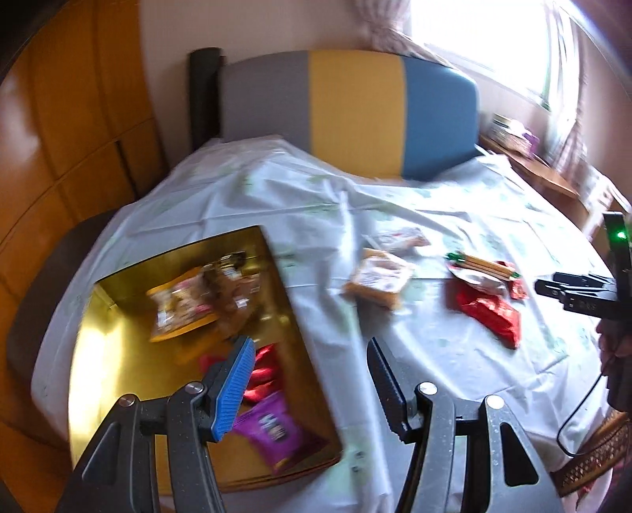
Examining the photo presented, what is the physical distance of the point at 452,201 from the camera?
434 millimetres

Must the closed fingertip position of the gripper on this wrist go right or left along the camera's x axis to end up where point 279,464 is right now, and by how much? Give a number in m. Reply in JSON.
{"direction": "left", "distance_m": 0.023}

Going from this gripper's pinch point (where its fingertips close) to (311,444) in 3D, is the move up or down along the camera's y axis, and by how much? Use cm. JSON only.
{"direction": "down", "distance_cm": 9.4}

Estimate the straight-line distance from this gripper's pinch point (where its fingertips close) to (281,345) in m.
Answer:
0.118

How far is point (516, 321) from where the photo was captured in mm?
228

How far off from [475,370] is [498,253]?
245 millimetres

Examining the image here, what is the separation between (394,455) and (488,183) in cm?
95.4

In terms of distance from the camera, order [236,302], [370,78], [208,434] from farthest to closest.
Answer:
1. [370,78]
2. [236,302]
3. [208,434]

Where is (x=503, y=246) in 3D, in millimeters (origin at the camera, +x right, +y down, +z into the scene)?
(358, -55, 342)

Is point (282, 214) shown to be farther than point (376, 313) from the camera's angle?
Yes

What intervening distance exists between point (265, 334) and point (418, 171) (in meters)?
0.965

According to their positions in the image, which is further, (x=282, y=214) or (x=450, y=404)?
(x=282, y=214)

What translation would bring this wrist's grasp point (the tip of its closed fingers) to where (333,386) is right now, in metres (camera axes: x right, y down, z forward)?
(0.022, 0.068, 0.077)

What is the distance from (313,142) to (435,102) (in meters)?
0.553

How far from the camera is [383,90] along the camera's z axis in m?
0.706

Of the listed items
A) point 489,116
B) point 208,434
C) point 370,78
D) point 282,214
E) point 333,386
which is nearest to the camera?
point 208,434

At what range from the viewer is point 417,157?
2.811 ft

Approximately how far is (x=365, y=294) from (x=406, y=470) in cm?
18.9

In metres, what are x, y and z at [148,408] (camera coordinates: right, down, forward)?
(-0.059, 0.049, 0.064)

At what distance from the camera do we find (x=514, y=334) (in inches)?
8.54

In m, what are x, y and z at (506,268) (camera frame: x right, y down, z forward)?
(0.279, -0.010, 0.262)

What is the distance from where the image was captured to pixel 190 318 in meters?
0.241

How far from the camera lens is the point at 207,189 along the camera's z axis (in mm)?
459

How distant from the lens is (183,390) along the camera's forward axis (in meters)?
0.074

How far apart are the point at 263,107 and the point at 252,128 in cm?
10.3

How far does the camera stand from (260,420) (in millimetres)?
160

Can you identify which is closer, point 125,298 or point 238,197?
point 125,298
